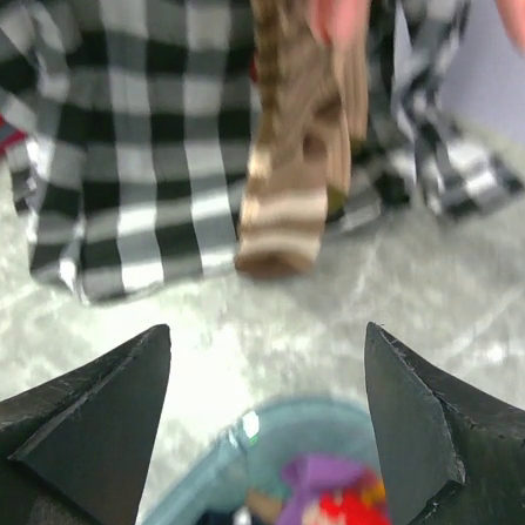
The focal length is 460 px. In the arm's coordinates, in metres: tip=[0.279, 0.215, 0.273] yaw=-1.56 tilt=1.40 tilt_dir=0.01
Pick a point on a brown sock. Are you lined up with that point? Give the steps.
Brown sock: at (284, 204)
Where the gripper would land, going straight down: (282, 455)
Error right in the picture: about 0.003 m
Error up in the picture: about 0.195 m
Picture right, in the arm's axes = (cos(yaw), sin(yaw)) = (cos(-1.56), sin(-1.56)) = (0.011, -1.000)
Picture up, in the arm's axes = (-sin(yaw), cos(yaw)) = (1.000, 0.011)
Move = error right * picture right + error up * picture up = 0.003 * (0.011, -1.000) + 0.195 * (1.000, 0.011) = (0.195, -0.001) m
Goal = tip + move = (0.279, 0.215) + (0.195, -0.001) = (0.474, 0.214) m
Distance to move = sqrt(0.195^2 + (-0.001)^2) = 0.195 m
Lined up (within 0.02 m)? 0.195 >= 0.02, so no
